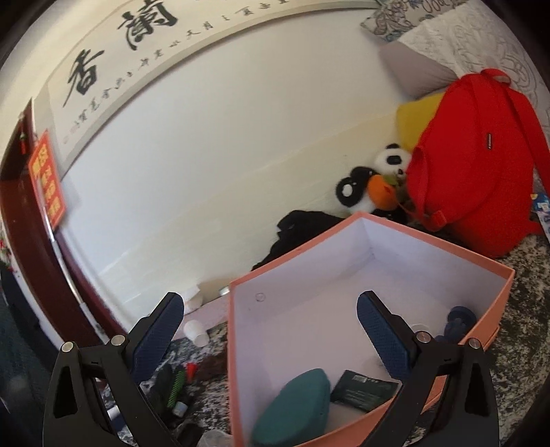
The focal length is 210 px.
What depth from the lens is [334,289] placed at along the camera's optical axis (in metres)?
0.436

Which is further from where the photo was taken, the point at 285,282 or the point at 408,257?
the point at 285,282

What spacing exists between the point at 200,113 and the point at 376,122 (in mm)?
633

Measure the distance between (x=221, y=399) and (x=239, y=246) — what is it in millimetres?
514

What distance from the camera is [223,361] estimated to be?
0.385 metres

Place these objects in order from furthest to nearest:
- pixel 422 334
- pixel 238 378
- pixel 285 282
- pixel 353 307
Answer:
pixel 285 282, pixel 353 307, pixel 238 378, pixel 422 334

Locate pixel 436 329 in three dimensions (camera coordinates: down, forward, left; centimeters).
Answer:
(14.0, 21.3, -24.5)

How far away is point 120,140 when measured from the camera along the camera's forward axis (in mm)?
599

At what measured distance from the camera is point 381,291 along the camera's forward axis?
352mm

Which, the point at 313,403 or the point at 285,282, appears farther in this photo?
the point at 285,282

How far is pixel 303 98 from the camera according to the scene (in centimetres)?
60.6

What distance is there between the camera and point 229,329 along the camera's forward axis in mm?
291

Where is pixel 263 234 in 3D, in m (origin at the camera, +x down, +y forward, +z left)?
(0.002, 0.727, 0.023)

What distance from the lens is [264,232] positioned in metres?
0.726

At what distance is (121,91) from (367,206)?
3.267 feet

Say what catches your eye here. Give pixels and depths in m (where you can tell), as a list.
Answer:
- panda plush [378, 179]: 0.491 m
- dark green flat packet [364, 392]: 0.199 m
- red backpack [474, 165]
- teal case [295, 405]
- pink box [378, 237]: 0.384 m

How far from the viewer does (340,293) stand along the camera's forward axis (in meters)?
0.413

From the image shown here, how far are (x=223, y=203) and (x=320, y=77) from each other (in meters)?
0.572
